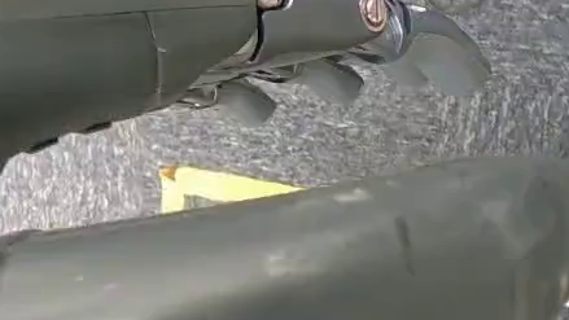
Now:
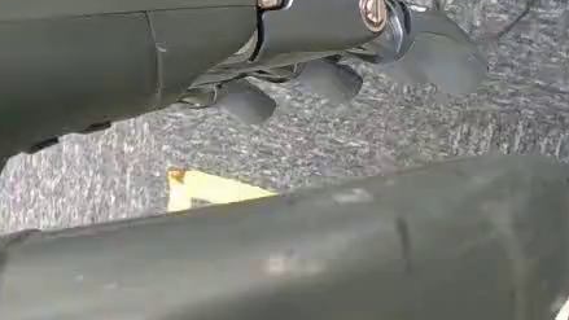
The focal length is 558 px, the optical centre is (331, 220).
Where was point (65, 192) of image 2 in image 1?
[58, 200]
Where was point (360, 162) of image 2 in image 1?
[350, 143]
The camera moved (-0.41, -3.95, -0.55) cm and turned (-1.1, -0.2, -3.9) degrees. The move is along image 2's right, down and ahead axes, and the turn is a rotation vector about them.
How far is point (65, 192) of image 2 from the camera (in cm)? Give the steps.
In image 1: (58, 200)
Lens distortion: small
Without the rotation = (58, 200) rotated by (1.1, 0.2, 3.9) degrees = (62, 171)
Shift in y = 171 - 192 = -21 px
Pixels from centre = 171 - 220 = -49 px
Depth = (focal length · move down - pixels from centre · move ahead) / shift = (558 · (-3.95) - (-49) · (-0.55)) / (-21) = (-2204.1 - 26.95) / (-21) = -2231.05 / (-21) = 106.2 cm
